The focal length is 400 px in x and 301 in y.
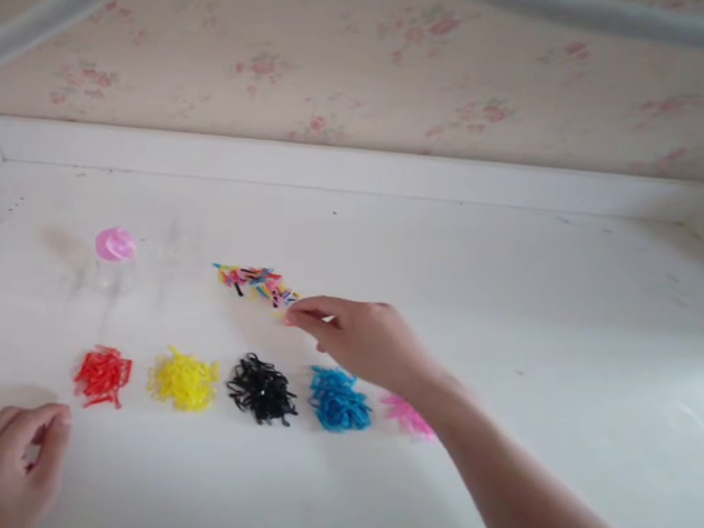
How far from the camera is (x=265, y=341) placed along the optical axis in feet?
1.531

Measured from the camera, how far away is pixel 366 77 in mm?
545

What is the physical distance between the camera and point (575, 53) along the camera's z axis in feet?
1.976

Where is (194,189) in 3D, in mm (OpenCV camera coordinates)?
(-233, -151, 588)

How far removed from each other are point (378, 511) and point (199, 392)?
18.6 centimetres

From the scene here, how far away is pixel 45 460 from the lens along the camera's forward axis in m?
0.267

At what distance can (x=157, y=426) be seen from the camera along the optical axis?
1.172 feet

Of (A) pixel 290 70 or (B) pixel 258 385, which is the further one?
(A) pixel 290 70

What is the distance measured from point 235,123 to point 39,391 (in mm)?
512

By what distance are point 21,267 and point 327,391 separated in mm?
392

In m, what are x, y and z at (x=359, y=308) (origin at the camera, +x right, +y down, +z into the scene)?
(0.001, 0.048, 0.378)

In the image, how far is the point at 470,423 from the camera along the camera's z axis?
1.126 feet

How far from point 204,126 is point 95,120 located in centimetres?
16.5

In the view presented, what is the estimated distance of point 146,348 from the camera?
400 mm

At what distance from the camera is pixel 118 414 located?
1.143 feet

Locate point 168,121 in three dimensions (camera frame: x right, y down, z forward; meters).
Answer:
(-0.252, -0.274, 0.521)

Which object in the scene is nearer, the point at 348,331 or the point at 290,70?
the point at 348,331

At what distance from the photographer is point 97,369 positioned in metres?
0.342

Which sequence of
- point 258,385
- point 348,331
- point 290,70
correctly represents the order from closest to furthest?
1. point 348,331
2. point 258,385
3. point 290,70

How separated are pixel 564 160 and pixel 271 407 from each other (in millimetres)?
720

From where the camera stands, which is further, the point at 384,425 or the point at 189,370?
the point at 384,425

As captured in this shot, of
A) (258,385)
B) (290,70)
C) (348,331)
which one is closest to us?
(348,331)

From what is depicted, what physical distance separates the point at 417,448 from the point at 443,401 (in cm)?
14.4
